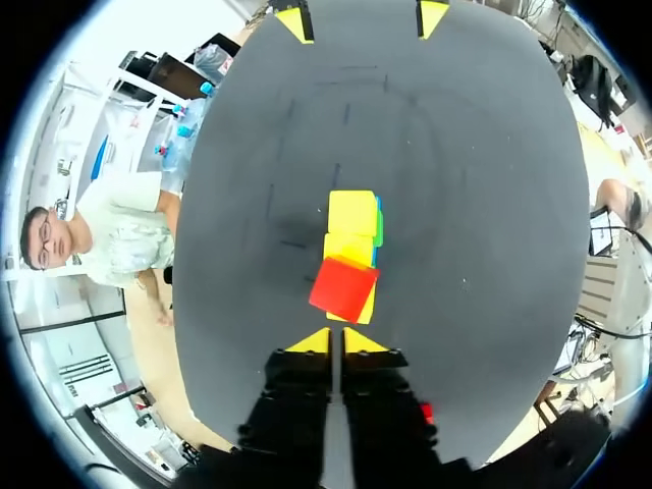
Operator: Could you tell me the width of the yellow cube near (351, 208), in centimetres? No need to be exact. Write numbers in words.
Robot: Three centimetres
